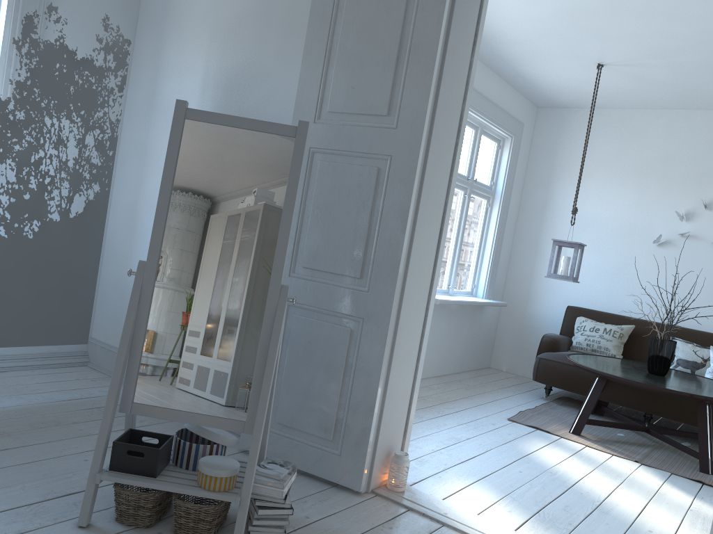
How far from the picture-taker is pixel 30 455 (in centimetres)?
255

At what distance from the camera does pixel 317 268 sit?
2.81 metres

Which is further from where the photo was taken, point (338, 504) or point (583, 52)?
point (583, 52)

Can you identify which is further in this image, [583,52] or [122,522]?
[583,52]

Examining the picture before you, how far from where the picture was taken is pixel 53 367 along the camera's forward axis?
3.85 metres

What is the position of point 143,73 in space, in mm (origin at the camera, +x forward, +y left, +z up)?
(3906, 1350, 1299)

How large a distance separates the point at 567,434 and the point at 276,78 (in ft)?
10.1

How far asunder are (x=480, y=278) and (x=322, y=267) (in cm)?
359

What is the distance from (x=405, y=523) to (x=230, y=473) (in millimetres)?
819

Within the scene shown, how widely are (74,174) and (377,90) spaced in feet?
5.58

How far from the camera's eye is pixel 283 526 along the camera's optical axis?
2.20 metres

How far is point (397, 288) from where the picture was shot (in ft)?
8.69

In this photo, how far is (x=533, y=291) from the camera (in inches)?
254

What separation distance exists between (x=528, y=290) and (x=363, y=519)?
4.44 meters

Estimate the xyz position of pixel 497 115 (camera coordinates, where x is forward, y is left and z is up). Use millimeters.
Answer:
(5617, -1283, 1481)

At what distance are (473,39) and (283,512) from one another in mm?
2187

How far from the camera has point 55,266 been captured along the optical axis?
3.27 meters

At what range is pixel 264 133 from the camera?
2.24 metres

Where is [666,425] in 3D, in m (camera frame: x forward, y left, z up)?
(5.26, -2.64, -1.25)

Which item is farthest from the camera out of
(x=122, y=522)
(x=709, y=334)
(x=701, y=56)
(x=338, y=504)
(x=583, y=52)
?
(x=709, y=334)

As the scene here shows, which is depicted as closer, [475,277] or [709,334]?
[709,334]

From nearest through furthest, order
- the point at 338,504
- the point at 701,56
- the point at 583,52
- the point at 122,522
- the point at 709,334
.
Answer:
the point at 122,522
the point at 338,504
the point at 701,56
the point at 583,52
the point at 709,334

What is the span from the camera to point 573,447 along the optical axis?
4071mm
